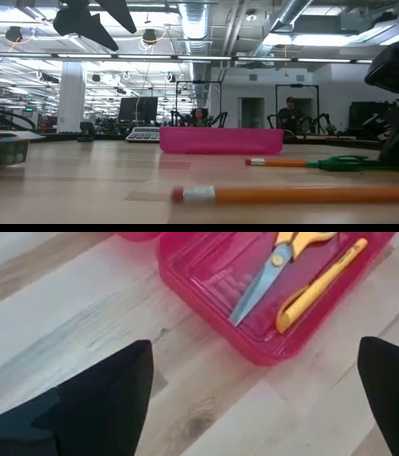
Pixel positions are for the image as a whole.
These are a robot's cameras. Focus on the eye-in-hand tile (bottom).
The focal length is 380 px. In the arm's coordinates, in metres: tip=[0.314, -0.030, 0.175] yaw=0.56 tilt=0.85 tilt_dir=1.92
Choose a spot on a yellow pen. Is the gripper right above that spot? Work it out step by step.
Yellow pen: pixel (321, 286)
Where the gripper would land: (177, 431)
Offset right in the picture ≈ 0.120 m
Offset up in the picture ≈ 0.122 m
Picture right, in the arm's axes = (cos(yaw), sin(yaw)) = (cos(0.56), sin(0.56)) = (0.847, 0.531)
Picture up, in the arm's axes = (-sin(yaw), cos(yaw)) = (-0.531, 0.847)
Move = offset right × picture right + offset up × picture up = 0.120 × (0.847, 0.531) + 0.122 × (-0.531, 0.847) = (0.037, 0.167) m
Goal = tip + move = (0.314, -0.030) + (0.037, 0.167) = (0.351, 0.137) m
Length of the move = √(0.037² + 0.167²) = 0.171 m
Lined up (within 0.02 m)? 0.171 ≥ 0.02, so no
